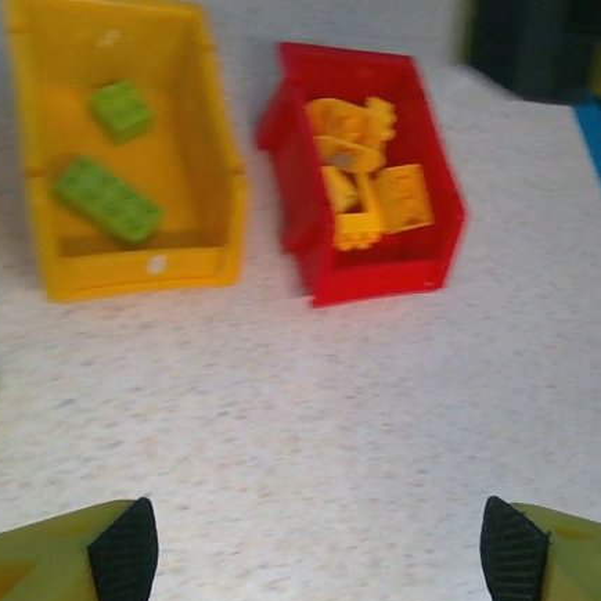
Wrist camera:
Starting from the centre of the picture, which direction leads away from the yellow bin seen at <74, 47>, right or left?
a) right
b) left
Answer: a
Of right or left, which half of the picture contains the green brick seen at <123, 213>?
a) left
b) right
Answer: a
